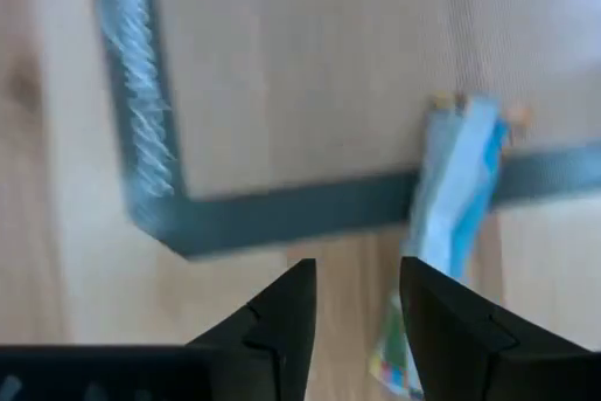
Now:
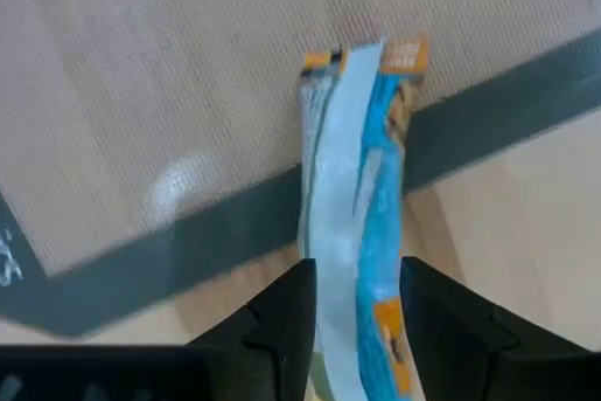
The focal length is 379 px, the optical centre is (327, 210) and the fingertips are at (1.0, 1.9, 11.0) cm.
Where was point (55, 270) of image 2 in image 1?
[197, 198]
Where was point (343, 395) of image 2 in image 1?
[408, 357]
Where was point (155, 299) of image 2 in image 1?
[274, 241]
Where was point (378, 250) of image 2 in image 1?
[465, 246]
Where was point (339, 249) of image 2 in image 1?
[442, 236]
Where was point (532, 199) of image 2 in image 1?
[558, 244]
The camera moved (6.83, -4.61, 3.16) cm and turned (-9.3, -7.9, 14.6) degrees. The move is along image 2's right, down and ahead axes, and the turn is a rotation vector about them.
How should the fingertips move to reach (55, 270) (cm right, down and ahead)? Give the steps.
Same point in image 1: (197, 198)
Lens distortion: small
With the camera's turn undone = (197, 198) rotated by (9.3, 7.9, -14.6) degrees = (245, 164)
Shift in x = 245 - 55 = 190 px
Pixels from centre = 245 - 327 = -82 px
Depth = (focal length * move right - pixels from centre * move ahead) / shift = (379 * 6.83 - (-82) * 3.16) / 190 = (2588.57 - (-259.12)) / 190 = 2847.69 / 190 = 15.0 cm
Right of the camera = (x - centre x) * depth / focal length = (55 - 327) * 15.0 / 379 = -10.8 cm
Down from the camera = (y - centre y) * depth / focal length = (270 - 210) * 15.0 / 379 = 2.4 cm
From the fingertips = (right, down, depth) - fingertips = (-10.8, 2.4, 15.0) - (1.0, 1.9, 11.0) = (-11.8, 0.5, 4.0) cm
Between the fingers? no
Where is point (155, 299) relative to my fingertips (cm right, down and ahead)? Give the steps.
Same point in image 1: (274, 241)
Lens distortion: small
With the camera's turn undone = (274, 241) rotated by (9.3, 7.9, -14.6) degrees = (328, 186)
Shift in x = 328 - 155 = 173 px
Pixels from centre = 328 - 327 = 1 px
Depth = (focal length * move right - pixels from centre * move ahead) / shift = (379 * 6.83 - 1 * 3.16) / 173 = (2588.57 - 3.16) / 173 = 2585.41 / 173 = 14.9 cm
Right of the camera = (x - centre x) * depth / focal length = (155 - 327) * 14.9 / 379 = -6.8 cm
Down from the camera = (y - centre y) * depth / focal length = (299 - 210) * 14.9 / 379 = 3.5 cm
From the fingertips = (right, down, depth) - fingertips = (-6.8, 3.5, 14.9) - (1.0, 1.9, 11.0) = (-7.8, 1.6, 3.9) cm
Between the fingers? no
